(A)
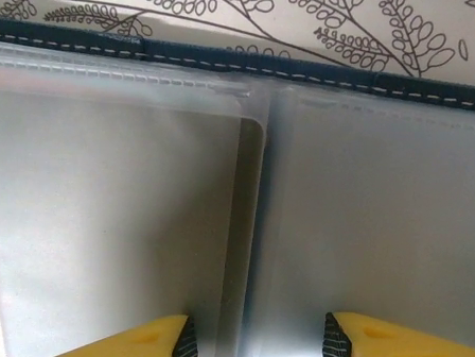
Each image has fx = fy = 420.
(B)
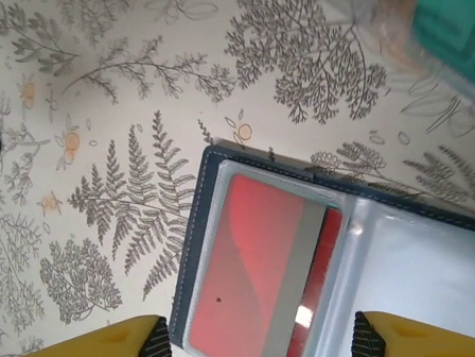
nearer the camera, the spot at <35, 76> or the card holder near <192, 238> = the card holder near <192, 238>
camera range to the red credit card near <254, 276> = 18.0 cm
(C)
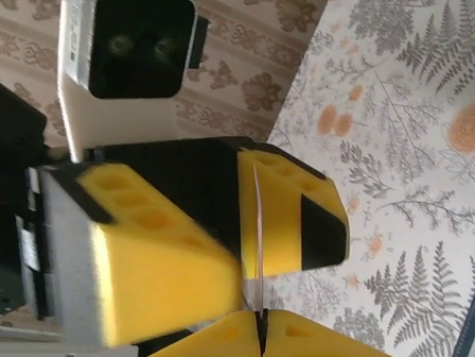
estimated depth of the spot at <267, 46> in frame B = 18.8 cm
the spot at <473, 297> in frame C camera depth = 27.5 cm
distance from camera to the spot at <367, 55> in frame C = 47.3 cm
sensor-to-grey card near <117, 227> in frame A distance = 8.5 cm
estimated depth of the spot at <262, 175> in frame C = 16.4 cm
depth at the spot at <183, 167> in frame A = 7.9 cm
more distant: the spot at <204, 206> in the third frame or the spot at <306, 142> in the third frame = the spot at <306, 142> in the third frame
